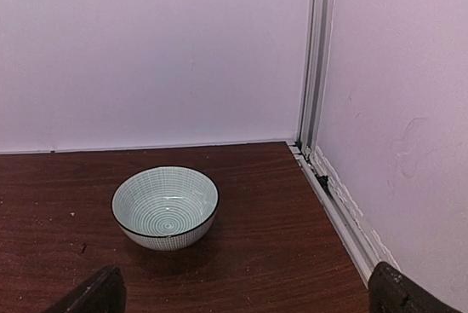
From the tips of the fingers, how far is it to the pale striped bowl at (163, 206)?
About 0.239 m
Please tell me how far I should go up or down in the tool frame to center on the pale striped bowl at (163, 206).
Down by 0.117 m
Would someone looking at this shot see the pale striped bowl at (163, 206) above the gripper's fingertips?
Yes
